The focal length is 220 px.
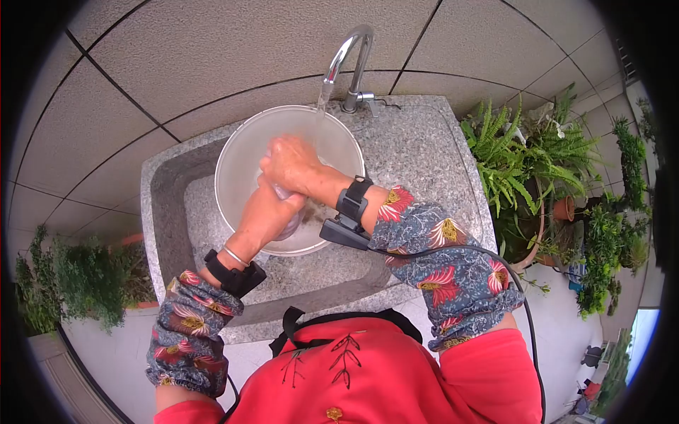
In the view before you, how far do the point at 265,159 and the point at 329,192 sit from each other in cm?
11.8

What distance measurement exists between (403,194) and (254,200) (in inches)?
8.31

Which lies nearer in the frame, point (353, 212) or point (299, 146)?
point (353, 212)

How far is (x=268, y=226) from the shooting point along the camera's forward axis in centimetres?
28.7

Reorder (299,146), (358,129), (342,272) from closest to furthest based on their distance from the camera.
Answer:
(299,146), (358,129), (342,272)

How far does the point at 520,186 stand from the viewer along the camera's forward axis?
19.39 inches

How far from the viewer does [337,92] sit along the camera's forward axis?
49.4 centimetres

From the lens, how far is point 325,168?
0.292 metres

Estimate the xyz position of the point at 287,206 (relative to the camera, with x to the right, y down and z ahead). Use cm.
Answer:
(-7.2, -1.9, 30.3)

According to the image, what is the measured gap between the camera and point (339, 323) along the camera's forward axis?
1.138ft

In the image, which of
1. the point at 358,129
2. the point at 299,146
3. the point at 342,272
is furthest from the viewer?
the point at 342,272

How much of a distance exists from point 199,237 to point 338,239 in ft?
1.892

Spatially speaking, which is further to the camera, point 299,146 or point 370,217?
point 299,146

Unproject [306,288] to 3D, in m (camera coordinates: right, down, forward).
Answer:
(-0.101, 0.214, 0.656)

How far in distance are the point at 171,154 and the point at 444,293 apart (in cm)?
66.7

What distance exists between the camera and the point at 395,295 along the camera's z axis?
0.480 m

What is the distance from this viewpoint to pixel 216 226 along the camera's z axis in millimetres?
644

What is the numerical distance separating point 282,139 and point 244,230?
0.141 meters

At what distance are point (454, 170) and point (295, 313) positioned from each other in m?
0.544

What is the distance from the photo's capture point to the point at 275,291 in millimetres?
644

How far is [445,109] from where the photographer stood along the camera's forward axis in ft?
1.842

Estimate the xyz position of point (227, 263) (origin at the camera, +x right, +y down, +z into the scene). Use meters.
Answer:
(-0.147, 0.058, 0.258)

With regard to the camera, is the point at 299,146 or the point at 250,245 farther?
the point at 299,146
